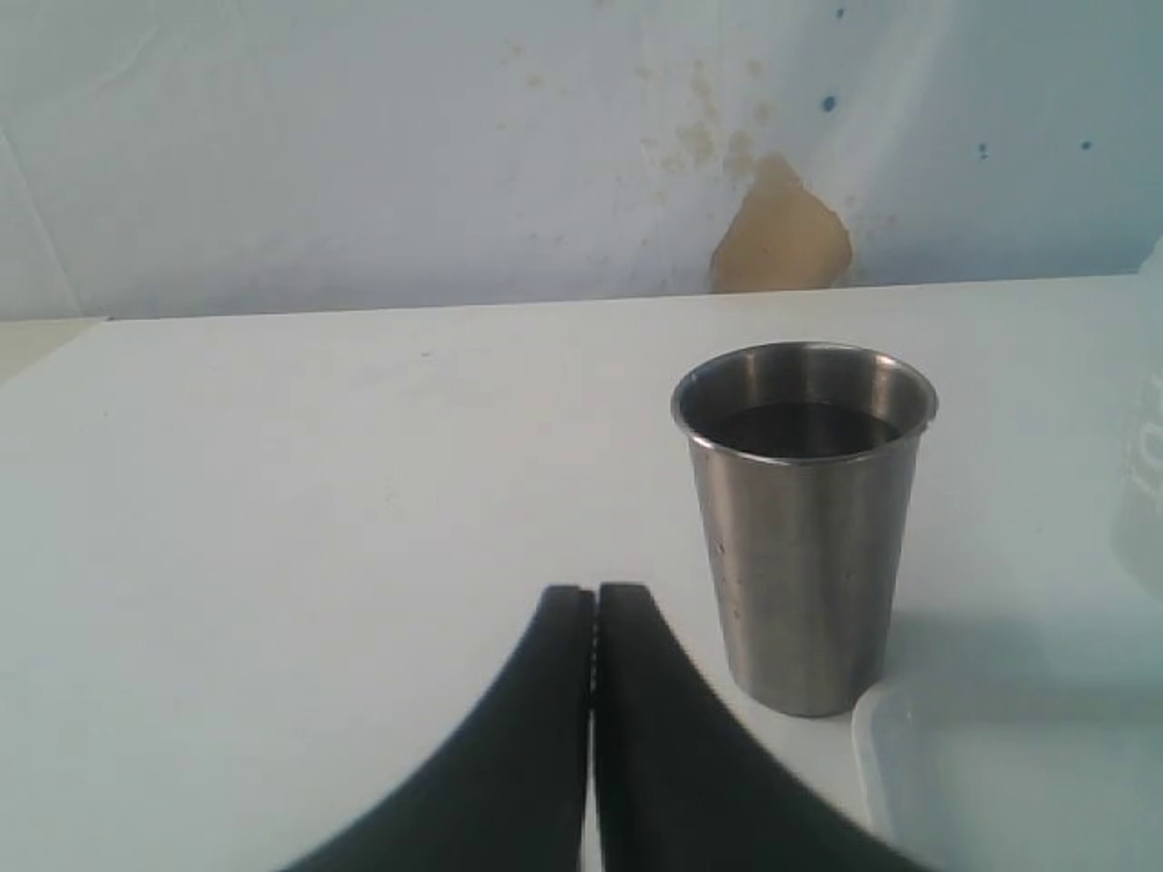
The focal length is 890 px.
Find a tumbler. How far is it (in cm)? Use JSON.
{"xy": [804, 527], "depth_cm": 29.3}
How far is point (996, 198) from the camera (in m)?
0.705
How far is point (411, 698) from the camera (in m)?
0.377
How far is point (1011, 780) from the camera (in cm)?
31.2
